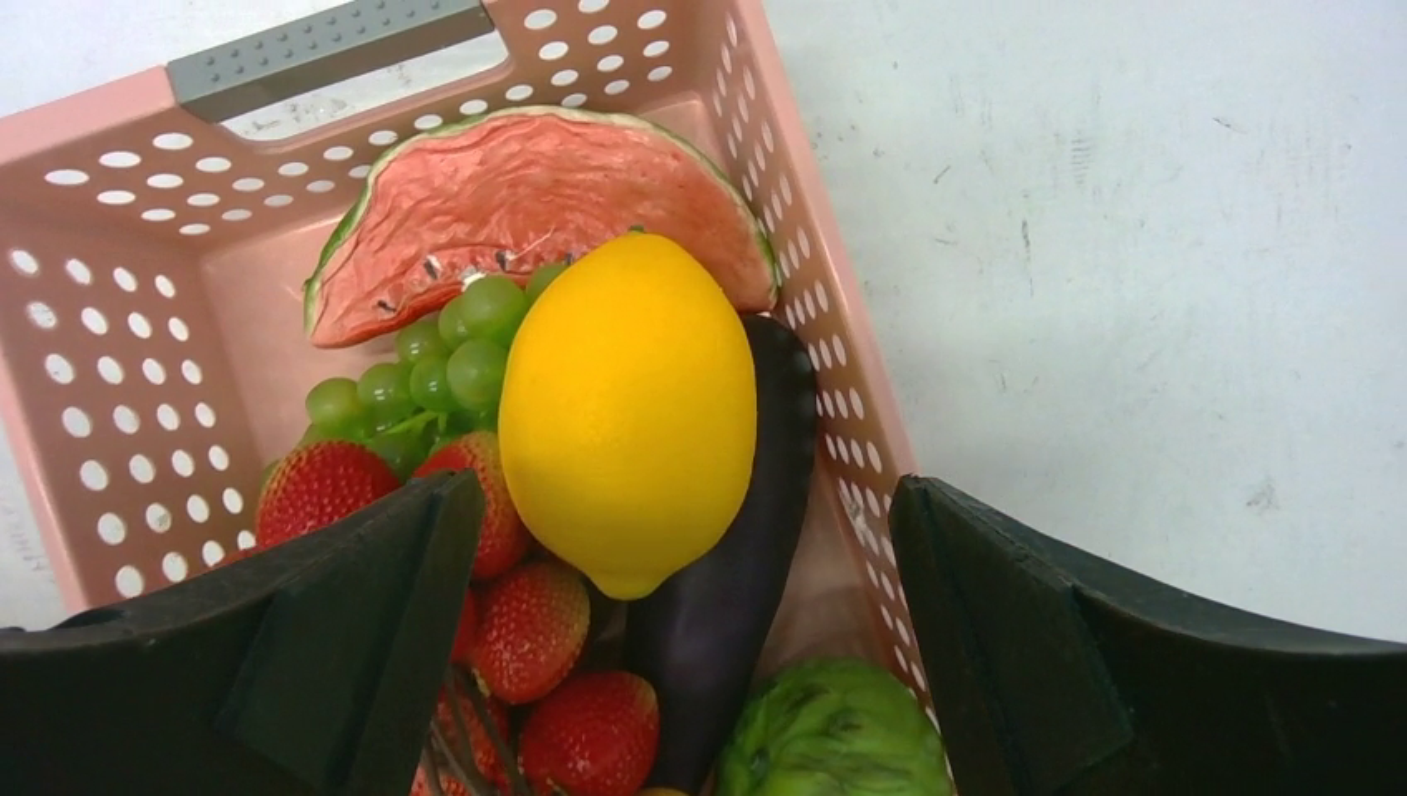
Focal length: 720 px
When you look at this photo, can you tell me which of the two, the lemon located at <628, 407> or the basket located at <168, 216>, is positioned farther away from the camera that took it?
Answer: The basket.
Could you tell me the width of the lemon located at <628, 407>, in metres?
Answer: 0.068 meters.
